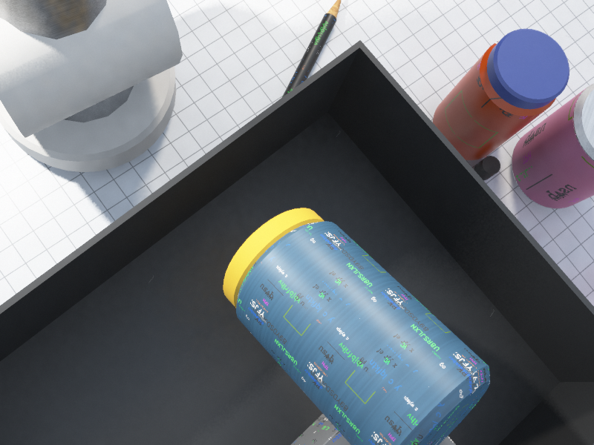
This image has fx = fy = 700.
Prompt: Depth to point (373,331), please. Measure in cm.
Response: 37.9 centimeters

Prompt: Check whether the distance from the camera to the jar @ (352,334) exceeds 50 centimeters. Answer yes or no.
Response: No

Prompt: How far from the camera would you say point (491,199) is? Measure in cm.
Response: 46.5 centimeters

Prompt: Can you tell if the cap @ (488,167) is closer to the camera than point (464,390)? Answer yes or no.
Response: No

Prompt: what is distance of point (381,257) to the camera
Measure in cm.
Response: 56.6 centimeters

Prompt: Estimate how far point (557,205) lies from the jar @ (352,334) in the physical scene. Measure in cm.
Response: 29.1 centimeters

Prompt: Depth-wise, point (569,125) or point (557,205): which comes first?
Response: Point (569,125)

